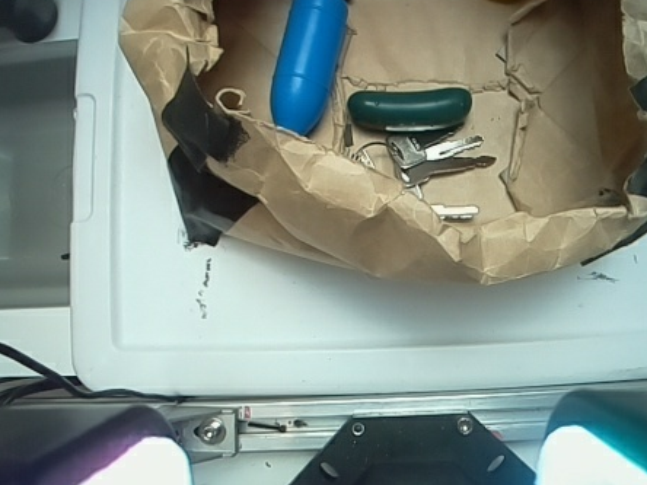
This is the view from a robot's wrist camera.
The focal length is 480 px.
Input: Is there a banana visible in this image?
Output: No, there is no banana visible in the image.
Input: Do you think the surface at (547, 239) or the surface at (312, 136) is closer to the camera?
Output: surface at (547, 239)
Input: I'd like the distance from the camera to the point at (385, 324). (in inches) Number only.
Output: 11.0
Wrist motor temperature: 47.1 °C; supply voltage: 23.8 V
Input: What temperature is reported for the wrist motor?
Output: The wrist motor temperature is reported as 47.1 °C.
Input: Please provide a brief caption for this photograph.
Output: Paper bag holding assorted items
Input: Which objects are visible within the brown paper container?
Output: Keys, a dark green object, a blue object
